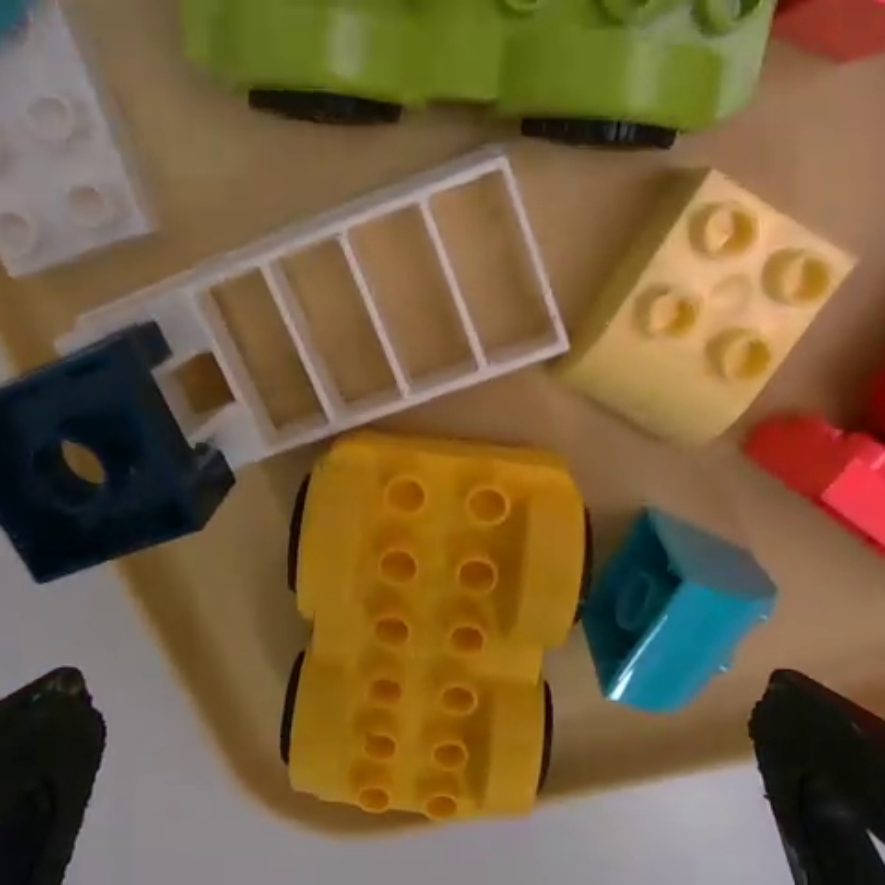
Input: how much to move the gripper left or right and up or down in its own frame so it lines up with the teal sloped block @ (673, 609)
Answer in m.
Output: 0.052 m right, 0.021 m down
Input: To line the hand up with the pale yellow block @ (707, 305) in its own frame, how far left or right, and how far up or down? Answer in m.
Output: 0.052 m right, 0.039 m up
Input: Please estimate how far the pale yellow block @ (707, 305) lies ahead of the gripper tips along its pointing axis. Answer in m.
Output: Approx. 0.058 m
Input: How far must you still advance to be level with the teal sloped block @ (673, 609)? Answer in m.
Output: Approx. 0.047 m
